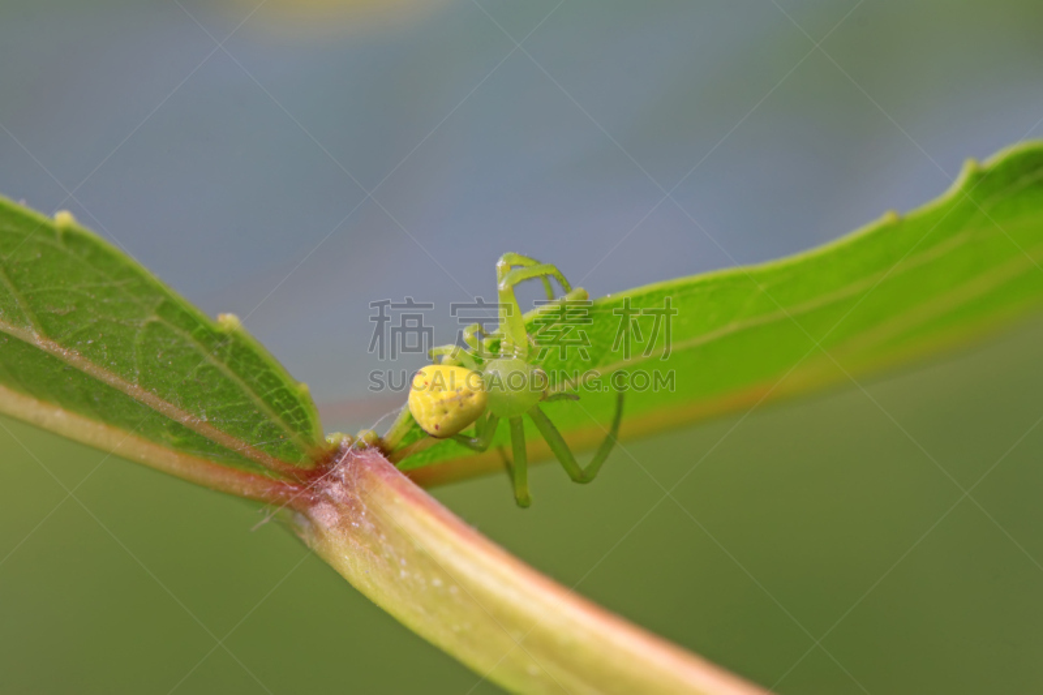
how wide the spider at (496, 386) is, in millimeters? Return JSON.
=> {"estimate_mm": 10}
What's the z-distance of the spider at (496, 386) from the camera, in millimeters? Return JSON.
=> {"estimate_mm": 59}
